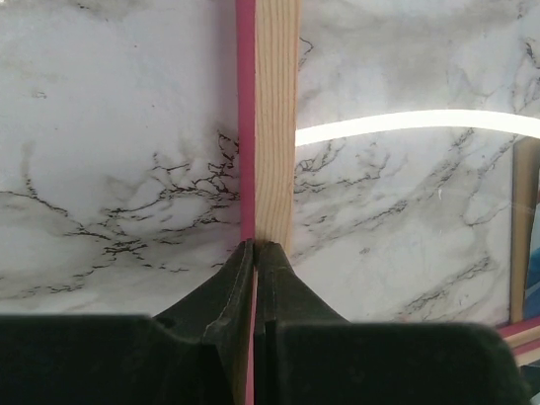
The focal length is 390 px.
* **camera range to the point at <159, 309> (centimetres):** 17
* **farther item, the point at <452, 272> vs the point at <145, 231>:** point at <452, 272>
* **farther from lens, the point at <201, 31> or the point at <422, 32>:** point at <422, 32>
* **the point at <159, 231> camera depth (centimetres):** 15
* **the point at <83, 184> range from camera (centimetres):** 13
